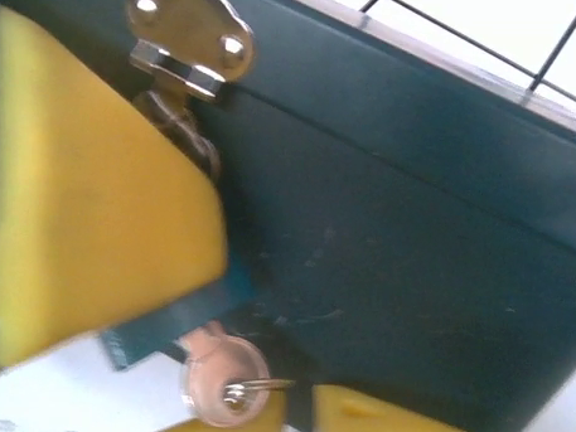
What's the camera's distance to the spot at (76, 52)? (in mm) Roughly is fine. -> 84 millimeters
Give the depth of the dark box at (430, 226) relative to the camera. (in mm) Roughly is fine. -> 79 millimeters
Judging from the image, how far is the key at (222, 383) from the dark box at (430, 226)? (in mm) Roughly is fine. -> 41 millimeters
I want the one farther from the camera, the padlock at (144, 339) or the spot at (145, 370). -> The spot at (145, 370)
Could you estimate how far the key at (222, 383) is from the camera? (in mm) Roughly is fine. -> 76 millimeters
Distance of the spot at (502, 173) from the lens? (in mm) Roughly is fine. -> 72 millimeters
